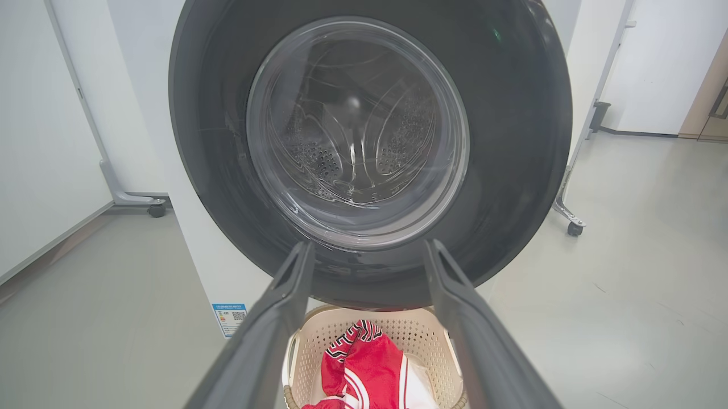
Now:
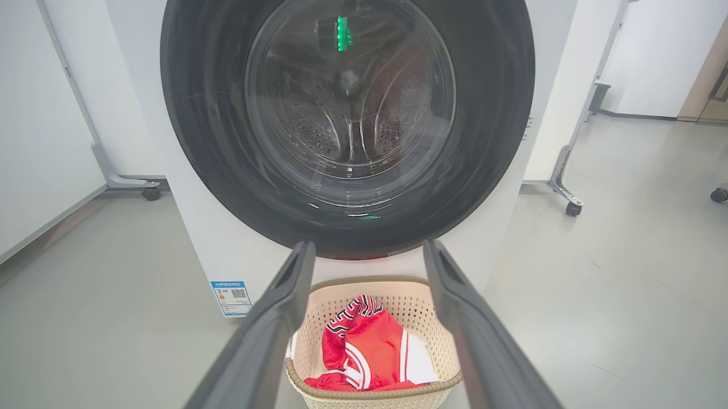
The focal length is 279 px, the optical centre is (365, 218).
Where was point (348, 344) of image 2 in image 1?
[347, 370]
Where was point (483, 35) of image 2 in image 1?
[480, 72]
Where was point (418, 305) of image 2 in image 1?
[418, 330]
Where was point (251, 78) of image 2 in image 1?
[256, 110]
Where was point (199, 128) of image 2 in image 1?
[204, 158]
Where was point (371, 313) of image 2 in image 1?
[370, 338]
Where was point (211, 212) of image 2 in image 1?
[214, 237]
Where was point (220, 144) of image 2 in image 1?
[224, 173]
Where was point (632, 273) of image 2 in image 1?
[635, 295]
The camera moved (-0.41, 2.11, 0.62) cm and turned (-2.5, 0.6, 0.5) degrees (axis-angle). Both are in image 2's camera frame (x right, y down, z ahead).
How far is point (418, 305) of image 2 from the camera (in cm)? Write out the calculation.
Same point in image 1: (418, 330)
Lens distortion: small
With the camera's turn undone = (418, 330) rotated by (2.5, -0.6, -0.5) degrees = (415, 315)
Shift in y = 315 - 305 = 10 px
Pixels from centre = 315 - 218 = 97 px
Depth = (focal length · move down - pixels from centre · move ahead) / shift = (279 · 2.11 - 97 · 0.62) / 10 = (588.69 - 60.14) / 10 = 528.55 / 10 = 52.9 cm
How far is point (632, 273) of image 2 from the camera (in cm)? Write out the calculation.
Same point in image 1: (635, 295)
Lens distortion: too large to triangulate
Depth ≈ 71.2 cm
